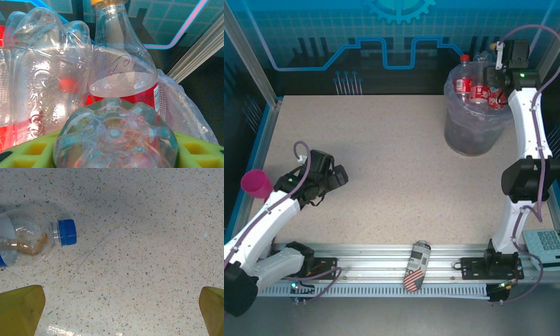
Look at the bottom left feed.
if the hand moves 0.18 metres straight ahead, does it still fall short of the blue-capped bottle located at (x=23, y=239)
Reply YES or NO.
NO
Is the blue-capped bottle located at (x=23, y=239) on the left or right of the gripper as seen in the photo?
Left
